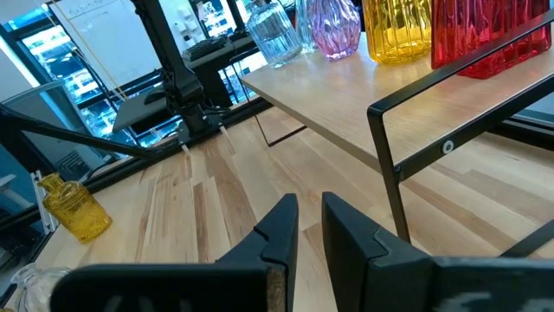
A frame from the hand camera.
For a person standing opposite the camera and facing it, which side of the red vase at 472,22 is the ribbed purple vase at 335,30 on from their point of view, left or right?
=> right
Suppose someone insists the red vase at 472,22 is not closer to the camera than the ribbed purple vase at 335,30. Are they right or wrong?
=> wrong
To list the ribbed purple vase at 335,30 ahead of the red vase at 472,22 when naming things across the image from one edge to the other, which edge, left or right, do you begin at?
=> left
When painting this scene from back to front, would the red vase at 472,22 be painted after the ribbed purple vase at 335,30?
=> yes
